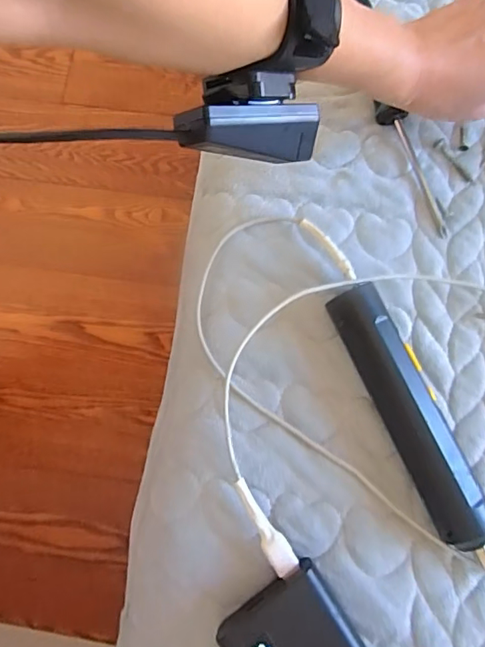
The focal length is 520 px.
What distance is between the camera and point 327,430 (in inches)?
13.74

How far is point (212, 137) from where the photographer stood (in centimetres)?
23.0

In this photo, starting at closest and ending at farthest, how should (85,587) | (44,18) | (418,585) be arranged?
(44,18), (418,585), (85,587)

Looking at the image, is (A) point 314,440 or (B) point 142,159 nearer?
(A) point 314,440

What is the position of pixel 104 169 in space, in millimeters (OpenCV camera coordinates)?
(-228, -256, 830)

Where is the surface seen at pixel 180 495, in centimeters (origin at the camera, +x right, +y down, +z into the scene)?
(-3.9, 10.5, 35.0)

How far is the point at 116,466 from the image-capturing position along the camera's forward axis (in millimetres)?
800

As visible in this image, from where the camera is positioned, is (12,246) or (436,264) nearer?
(436,264)

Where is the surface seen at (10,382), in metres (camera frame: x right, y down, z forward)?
(-0.354, 0.083, 0.822)

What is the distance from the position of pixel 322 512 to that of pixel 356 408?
67 millimetres

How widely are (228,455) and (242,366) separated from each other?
0.183 feet

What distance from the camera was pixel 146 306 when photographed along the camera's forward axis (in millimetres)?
815

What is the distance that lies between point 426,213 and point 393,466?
0.18 meters

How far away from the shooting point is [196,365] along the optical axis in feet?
1.20

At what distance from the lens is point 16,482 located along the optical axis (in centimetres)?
80.8

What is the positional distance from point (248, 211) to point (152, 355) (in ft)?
1.56

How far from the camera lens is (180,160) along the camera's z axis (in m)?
0.81

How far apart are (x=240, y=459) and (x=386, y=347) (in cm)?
11.6

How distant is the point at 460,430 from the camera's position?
1.157ft

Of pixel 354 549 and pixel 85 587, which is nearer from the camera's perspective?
pixel 354 549

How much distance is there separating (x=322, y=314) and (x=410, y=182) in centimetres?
12.4

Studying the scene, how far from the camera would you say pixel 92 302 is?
82.3 cm

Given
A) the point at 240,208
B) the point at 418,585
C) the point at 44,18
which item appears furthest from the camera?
the point at 240,208
